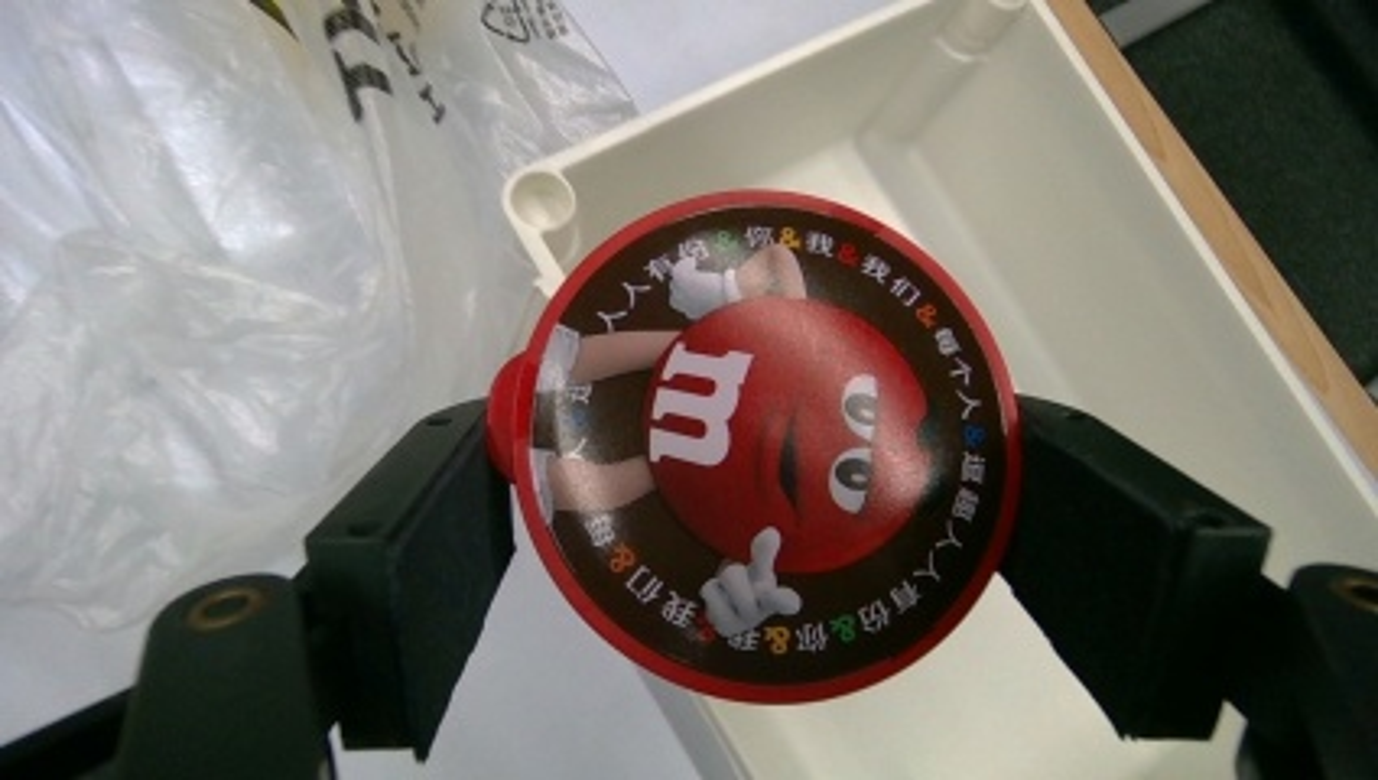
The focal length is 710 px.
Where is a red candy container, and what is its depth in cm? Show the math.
Pixel: (765, 446)
Edges: (649, 215), (880, 677)
Apparent span = √((880 − 649)² + (677 − 215)²) = 517 px
Real span ≈ 6.1 cm
Distance from the camera = focal length × real span ÷ apparent span = 710 × 6.1 ÷ 517 = 8.4 cm
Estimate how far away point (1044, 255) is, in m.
0.277
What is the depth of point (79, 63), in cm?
24.1
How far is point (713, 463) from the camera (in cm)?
8.4
